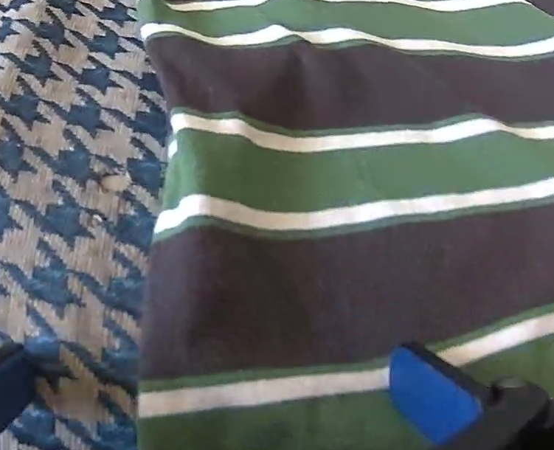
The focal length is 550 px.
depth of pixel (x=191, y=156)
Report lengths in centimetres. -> 16.4
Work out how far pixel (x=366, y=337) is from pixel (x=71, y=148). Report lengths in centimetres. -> 11.6
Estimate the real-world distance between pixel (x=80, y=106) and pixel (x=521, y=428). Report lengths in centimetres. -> 17.5
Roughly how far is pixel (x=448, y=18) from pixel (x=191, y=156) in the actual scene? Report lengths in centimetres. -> 16.8
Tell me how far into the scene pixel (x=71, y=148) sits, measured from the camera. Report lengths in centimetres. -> 18.0
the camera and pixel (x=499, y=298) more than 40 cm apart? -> no
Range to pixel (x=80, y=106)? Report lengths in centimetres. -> 19.0
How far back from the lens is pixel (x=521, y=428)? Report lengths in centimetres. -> 7.9
